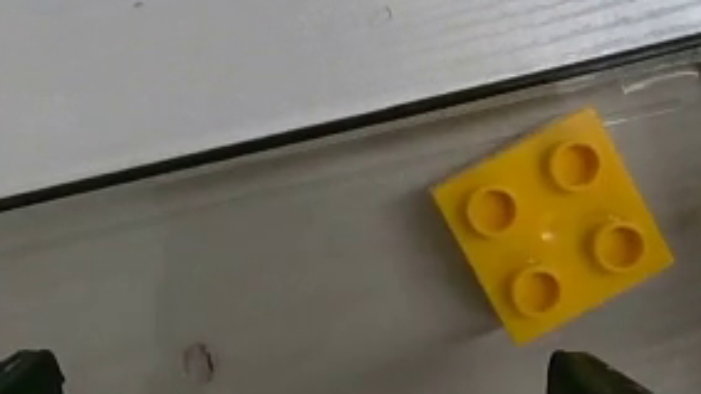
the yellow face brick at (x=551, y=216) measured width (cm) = 3.1
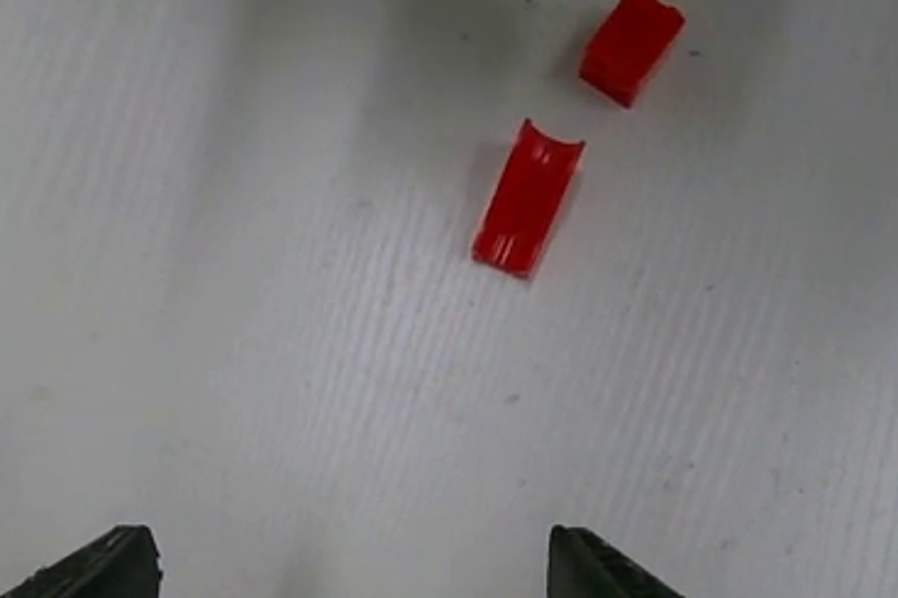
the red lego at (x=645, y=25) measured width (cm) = 1.7
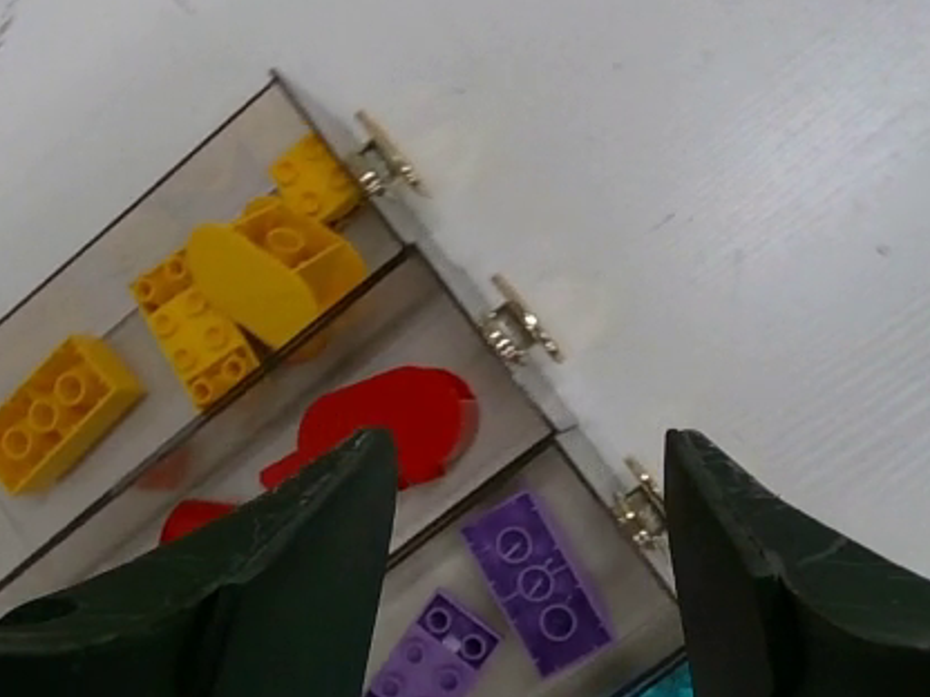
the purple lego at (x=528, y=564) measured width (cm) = 3.0
